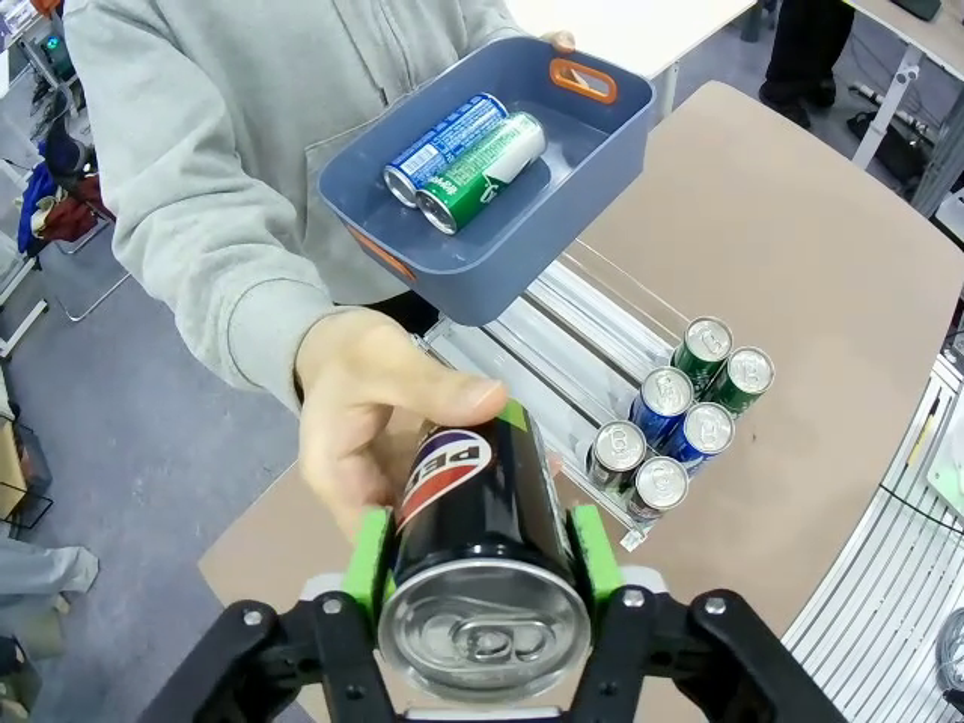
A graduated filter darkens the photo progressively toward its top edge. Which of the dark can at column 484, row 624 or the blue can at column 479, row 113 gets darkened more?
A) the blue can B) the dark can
A) the blue can
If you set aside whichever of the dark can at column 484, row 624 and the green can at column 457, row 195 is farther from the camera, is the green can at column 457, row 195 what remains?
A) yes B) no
B) no
